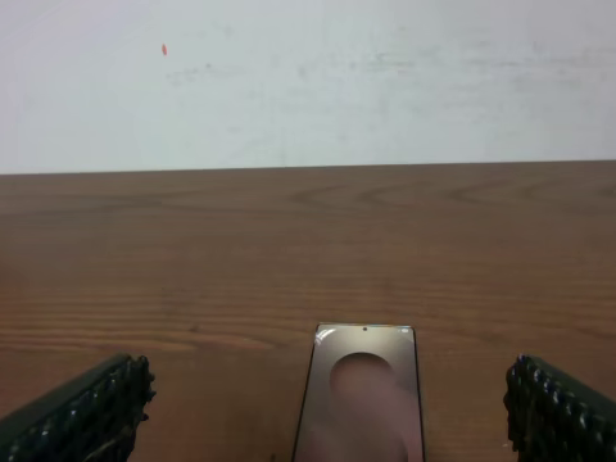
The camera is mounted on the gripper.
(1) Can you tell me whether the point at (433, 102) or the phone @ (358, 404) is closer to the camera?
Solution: The phone @ (358, 404) is nearer.
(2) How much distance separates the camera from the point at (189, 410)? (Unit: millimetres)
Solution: Roughly 277 mm.
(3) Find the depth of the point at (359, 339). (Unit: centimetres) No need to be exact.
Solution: The camera is 32 cm from the point at (359, 339).
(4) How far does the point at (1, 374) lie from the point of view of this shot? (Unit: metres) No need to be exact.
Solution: The camera is 0.31 m from the point at (1, 374).
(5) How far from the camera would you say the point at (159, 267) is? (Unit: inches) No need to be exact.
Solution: Somewhere near 16 in.
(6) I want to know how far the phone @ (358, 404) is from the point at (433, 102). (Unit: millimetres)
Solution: They're about 439 mm apart.
